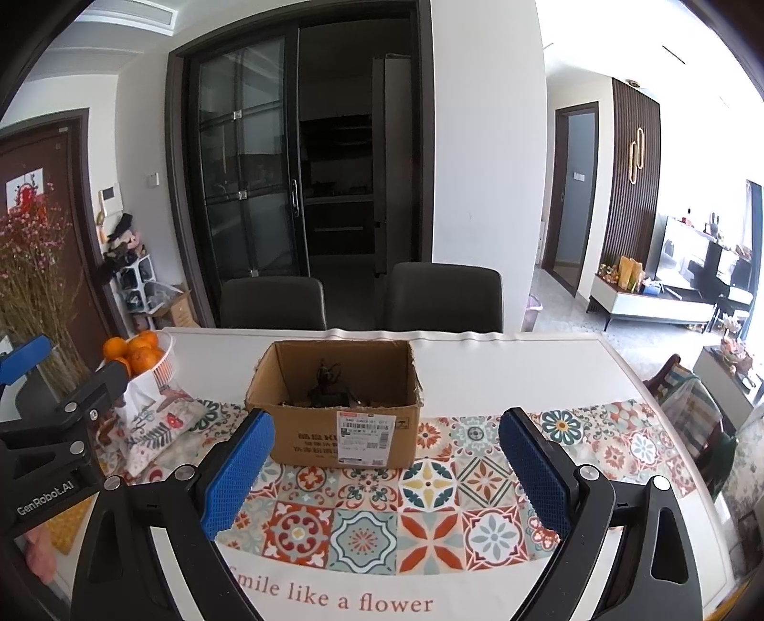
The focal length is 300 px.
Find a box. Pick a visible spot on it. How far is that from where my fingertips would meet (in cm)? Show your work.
Where the fingertips would meet: pixel (388, 410), depth ≈ 12.9 cm
Box: pixel (377, 369), depth ≈ 50.0 cm
Ahead = object depth - fingertip depth = 50.0 - 12.9 = 37.1 cm
Right of the fingertips ≈ -1.5 cm
Down from the fingertips ≈ 3.3 cm
Total distance = √(ahead² + right² + down²) = √(37.1² + (-1.5)² + 3.3²) = 37.3 cm
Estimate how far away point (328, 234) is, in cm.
334.8
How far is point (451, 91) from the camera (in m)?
1.047
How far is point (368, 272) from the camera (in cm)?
311.8
